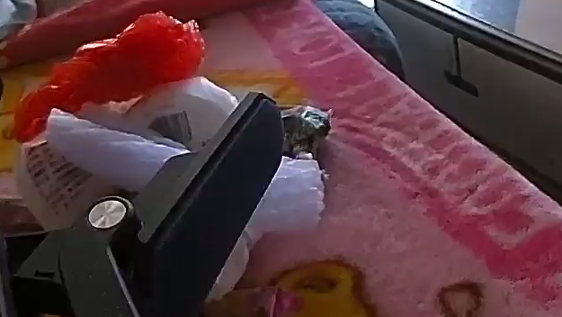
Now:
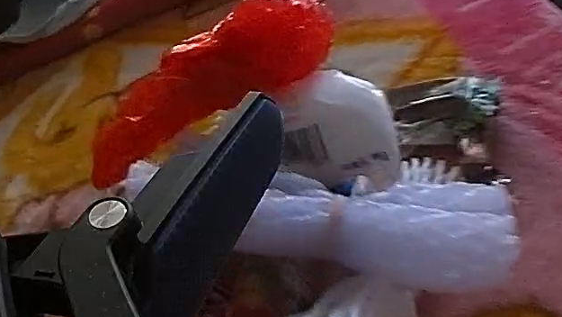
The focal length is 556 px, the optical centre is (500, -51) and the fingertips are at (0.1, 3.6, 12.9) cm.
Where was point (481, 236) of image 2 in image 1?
[293, 180]
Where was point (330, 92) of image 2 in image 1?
[197, 89]
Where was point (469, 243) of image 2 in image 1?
[285, 185]
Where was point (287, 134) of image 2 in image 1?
[163, 118]
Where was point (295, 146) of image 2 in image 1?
[169, 127]
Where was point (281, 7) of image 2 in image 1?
[167, 23]
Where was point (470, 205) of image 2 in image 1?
[290, 166]
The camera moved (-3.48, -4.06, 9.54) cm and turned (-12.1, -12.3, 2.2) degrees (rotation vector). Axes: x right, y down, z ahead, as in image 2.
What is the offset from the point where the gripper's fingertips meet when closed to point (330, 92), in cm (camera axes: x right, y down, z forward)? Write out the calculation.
Same point in image 1: (197, 89)
Lens distortion: too large to triangulate
Depth by eye: about 24.0 cm
Right of the camera: about -7.8 cm
Down from the camera: about 6.5 cm
Offset = (right, down, depth) - fingertips = (-7.8, 6.5, 24.0) - (0.1, 3.6, 12.9) = (-7.9, 2.9, 11.1) cm
If I closed now, would that point be between the fingertips? no
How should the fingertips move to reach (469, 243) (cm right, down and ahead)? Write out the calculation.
Same point in image 1: (285, 185)
Lens distortion: large, but it has little effect on this depth
Without the rotation = (285, 185) rotated by (12.1, 12.3, -2.2) degrees = (429, 52)
Parallax in y = 52 - 243 = -191 px
Pixels from centre = 52 - (-51) = 103 px
Depth = (focal length * move down - pixels from centre * move ahead) / parallax = (556 * (-4.06) - 103 * 9.54) / (-191) = (-2257.36 - 982.62) / (-191) = -3239.98 / (-191) = 17.0 cm
Right of the camera: about -1.1 cm
Down from the camera: about 10.0 cm
Offset = (right, down, depth) - fingertips = (-1.1, 10.0, 17.0) - (0.1, 3.6, 12.9) = (-1.2, 6.4, 4.1) cm
If I closed now, would that point be between the fingertips? no
